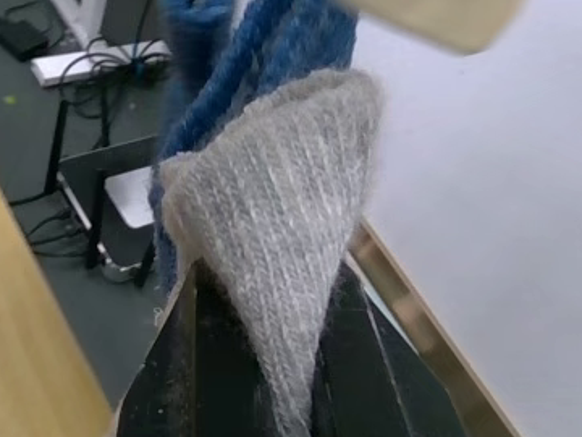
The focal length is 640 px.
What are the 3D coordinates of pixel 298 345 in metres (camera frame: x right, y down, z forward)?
(0.001, 0.013, 0.066)

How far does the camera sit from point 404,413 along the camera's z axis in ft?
0.204

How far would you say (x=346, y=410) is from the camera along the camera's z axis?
6.1cm

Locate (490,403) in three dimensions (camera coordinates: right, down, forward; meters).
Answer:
(0.301, 0.281, 1.018)

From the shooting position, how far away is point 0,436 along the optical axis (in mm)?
197

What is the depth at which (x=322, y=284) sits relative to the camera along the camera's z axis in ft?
0.227

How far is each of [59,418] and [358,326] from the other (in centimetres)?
17.3

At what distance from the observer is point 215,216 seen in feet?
0.225

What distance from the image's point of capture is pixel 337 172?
0.071m

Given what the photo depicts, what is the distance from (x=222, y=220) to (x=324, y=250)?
0.012 meters

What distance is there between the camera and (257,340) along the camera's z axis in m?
0.066

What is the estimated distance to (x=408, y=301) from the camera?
111.0 centimetres

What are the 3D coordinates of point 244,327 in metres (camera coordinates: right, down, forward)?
(-0.005, 0.011, 0.067)

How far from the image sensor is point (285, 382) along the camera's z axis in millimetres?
65
